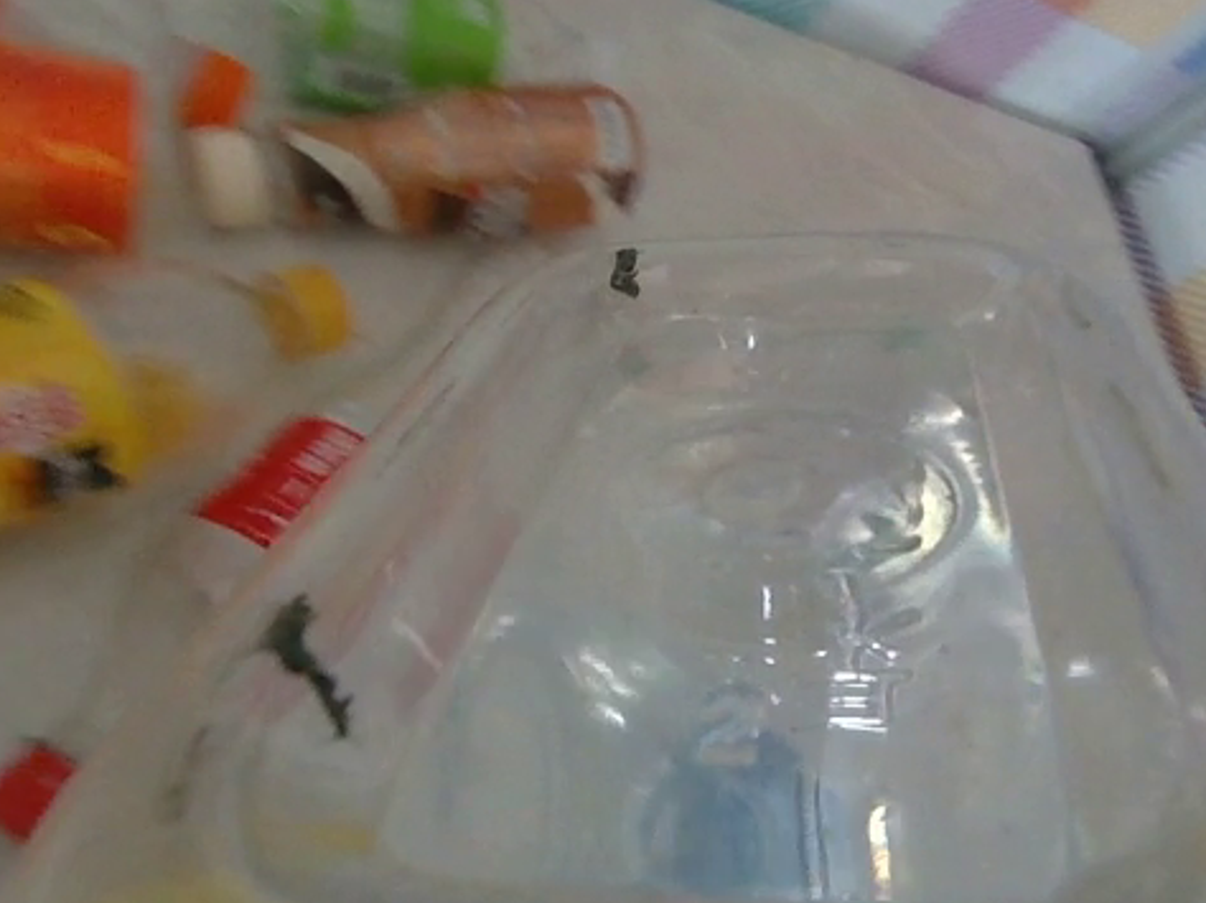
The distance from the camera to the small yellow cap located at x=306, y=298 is 32 centimeters.
